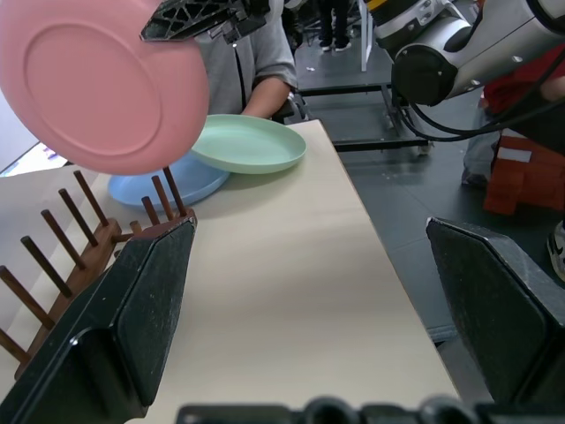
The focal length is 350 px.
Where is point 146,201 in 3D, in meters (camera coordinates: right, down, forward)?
(-0.152, -0.013, 0.391)

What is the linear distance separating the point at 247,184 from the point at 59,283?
26.0cm

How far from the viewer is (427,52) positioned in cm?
32.2

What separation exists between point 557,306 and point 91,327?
0.267 feet

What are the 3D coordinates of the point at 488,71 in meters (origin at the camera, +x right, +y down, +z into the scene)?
(0.182, -0.126, 0.303)

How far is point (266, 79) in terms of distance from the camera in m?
0.927

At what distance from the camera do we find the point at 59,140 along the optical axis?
12.27 inches

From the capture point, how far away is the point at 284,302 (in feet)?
1.072

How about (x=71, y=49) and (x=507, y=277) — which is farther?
(x=71, y=49)

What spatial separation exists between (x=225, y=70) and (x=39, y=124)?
25.29 inches

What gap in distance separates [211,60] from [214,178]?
0.481m

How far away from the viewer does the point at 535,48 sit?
0.272 metres

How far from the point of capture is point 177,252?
0.292ft

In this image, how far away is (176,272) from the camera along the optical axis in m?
0.087

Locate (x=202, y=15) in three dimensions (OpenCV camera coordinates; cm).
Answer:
(-5.9, -14.8, 25.7)

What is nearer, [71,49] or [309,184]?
[71,49]

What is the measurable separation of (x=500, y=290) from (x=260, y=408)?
0.178 ft

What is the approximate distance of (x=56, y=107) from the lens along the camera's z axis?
0.292 meters

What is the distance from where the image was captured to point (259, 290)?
0.342 m

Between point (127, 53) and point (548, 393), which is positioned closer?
point (548, 393)

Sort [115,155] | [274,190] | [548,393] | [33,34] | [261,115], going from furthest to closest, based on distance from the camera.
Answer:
[261,115] > [274,190] > [115,155] > [33,34] > [548,393]

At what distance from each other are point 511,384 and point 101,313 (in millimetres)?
79

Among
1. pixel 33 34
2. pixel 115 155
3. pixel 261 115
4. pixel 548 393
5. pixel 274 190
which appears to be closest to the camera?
pixel 548 393
